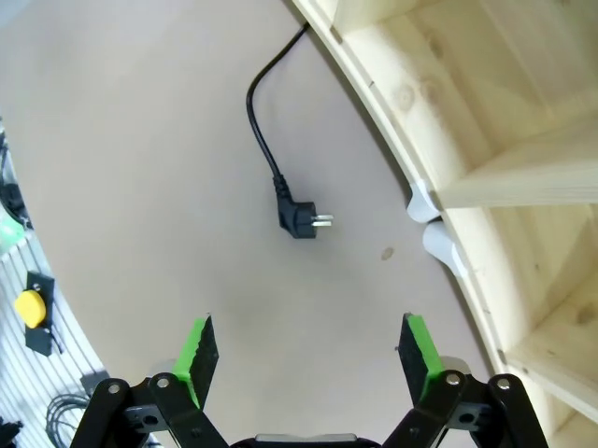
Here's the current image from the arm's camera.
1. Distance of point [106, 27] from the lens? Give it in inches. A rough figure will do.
About 13 inches
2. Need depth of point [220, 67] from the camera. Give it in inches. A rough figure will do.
About 13 inches
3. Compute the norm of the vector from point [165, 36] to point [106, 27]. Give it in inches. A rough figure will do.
About 4 inches
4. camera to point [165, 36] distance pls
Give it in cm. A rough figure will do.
About 33 centimeters
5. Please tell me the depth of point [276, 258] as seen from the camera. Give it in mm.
About 346 millimeters
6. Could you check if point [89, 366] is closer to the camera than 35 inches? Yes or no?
Yes
